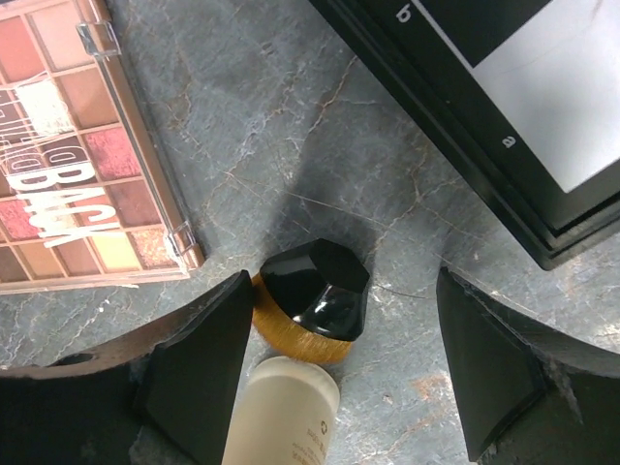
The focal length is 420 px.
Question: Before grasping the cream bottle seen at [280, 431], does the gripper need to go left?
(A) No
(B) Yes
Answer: (B) Yes

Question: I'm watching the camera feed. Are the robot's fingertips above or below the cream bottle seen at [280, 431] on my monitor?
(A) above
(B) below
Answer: (A) above

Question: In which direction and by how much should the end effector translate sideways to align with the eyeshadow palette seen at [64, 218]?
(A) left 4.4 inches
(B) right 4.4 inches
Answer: (A) left 4.4 inches

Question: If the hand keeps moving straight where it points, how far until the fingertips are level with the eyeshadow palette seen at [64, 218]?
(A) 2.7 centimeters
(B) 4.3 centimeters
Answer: (A) 2.7 centimeters

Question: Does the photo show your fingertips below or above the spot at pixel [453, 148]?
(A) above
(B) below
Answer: (B) below

